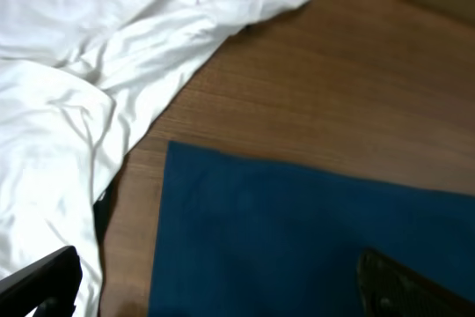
1. Straight-line distance, gripper fingertips to the white garment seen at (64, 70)? [m]
0.236 m
